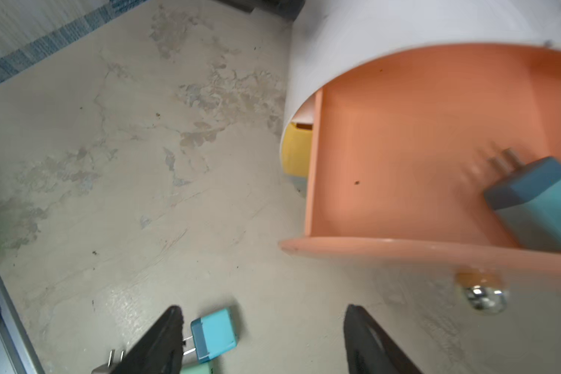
**Question:** Find the offset of the yellow drawer near (295,151) from the fingertip point, expressed in the gripper frame. [inches] Round it.
**Answer:** 1 right; 0 up; 6 forward

